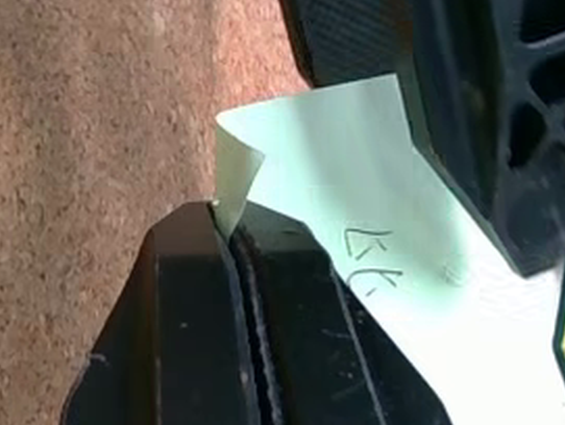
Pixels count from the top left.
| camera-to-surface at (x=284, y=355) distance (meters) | 0.069 |
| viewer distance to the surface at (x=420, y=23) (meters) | 0.094 |
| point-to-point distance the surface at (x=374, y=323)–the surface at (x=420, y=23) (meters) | 0.037 |
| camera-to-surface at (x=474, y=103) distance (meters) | 0.098 |
